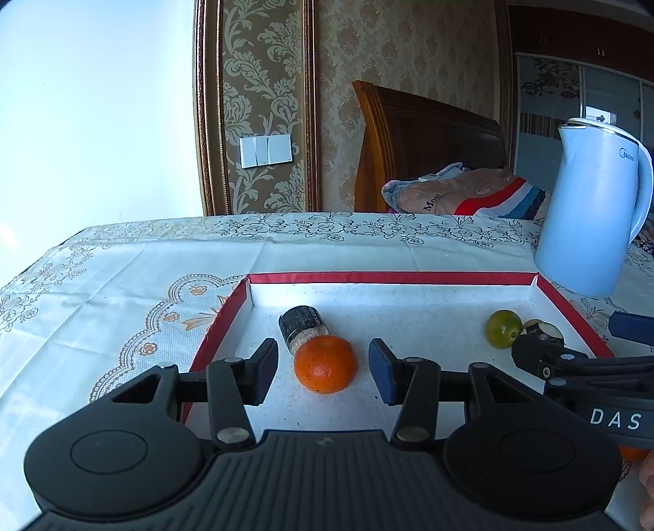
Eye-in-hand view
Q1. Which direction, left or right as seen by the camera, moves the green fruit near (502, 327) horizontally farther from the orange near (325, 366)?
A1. right

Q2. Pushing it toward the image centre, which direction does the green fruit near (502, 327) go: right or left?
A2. left

